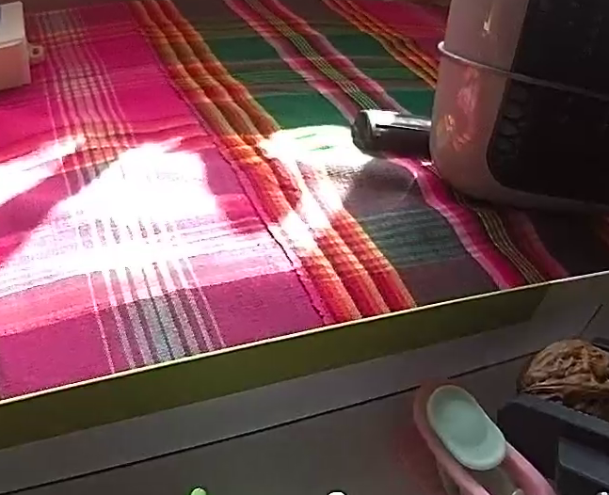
In camera coordinates, the brown walnut at <570, 375> has a depth of 13 centimetres.
The camera depth at the grey desk fan at <570, 53> is 19 centimetres.
The camera's distance to the spot at pixel <210, 433> comes out to 13 centimetres.
Comparing how far the spot at pixel <361, 426> and the spot at pixel <608, 168> are from the camera, the farther is the spot at pixel <608, 168>.
In camera coordinates, the spot at pixel <411, 381> has a depth of 15 centimetres.
The spot at pixel <163, 26> lies at roughly 34 centimetres from the camera.
The camera depth at the spot at pixel <283, 377> is 13 centimetres.
Relative to the camera, the spot at pixel <76, 66> sits at a depth of 28 centimetres.
